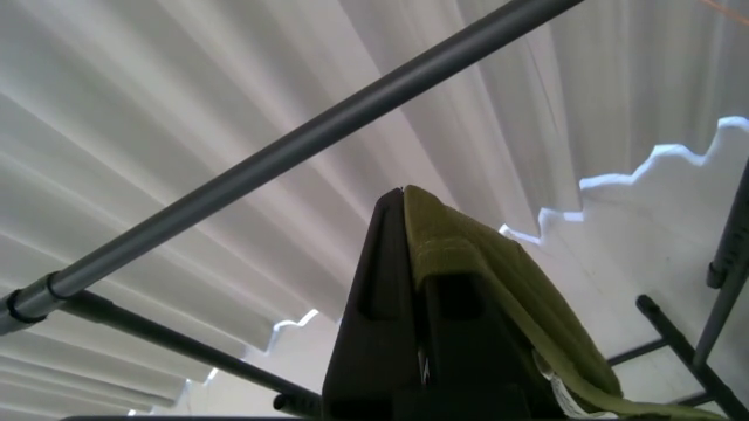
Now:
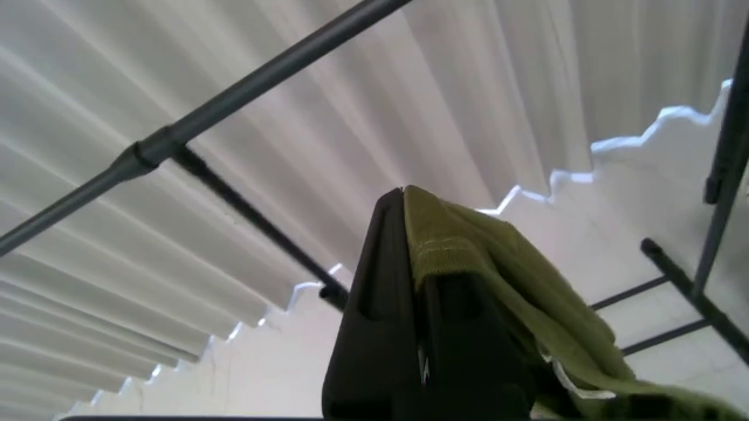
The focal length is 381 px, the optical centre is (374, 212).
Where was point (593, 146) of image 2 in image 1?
[582, 183]
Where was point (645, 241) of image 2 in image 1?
[641, 298]
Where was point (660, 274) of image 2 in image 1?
[658, 336]
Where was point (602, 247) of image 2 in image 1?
[594, 299]
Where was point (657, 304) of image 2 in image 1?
[655, 371]
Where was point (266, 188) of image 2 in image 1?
[234, 239]
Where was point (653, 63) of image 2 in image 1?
[647, 104]
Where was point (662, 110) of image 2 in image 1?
[655, 148]
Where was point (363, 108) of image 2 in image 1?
[335, 157]
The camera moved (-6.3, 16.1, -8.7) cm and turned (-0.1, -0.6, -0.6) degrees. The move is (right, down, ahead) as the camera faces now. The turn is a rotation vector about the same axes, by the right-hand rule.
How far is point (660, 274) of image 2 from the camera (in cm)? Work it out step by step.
In image 1: (658, 336)
Lens distortion: small
With the camera's turn undone = (658, 336) rotated by (0.1, 0.6, 0.6) degrees = (663, 339)
Parallax in y = 339 - 274 = 65 px
Pixels from centre = 339 - 212 = 127 px
Depth = (focal length · move down - pixels from centre · move ahead) / parallax = (381 · 16.1 - 127 · (-8.7)) / 65 = (6134.1 - (-1104.9)) / 65 = 7239 / 65 = 111.4 cm
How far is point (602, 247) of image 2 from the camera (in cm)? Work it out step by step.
In image 1: (594, 299)
Lens distortion: small
With the camera's turn undone = (594, 299) rotated by (0.1, 0.6, 0.6) degrees = (598, 301)
Parallax in y = 301 - 247 = 54 px
Pixels from centre = 301 - 212 = 89 px
Depth = (focal length · move down - pixels from centre · move ahead) / parallax = (381 · 16.1 - 89 · (-8.7)) / 54 = (6134.1 - (-774.3)) / 54 = 6908.4 / 54 = 127.9 cm
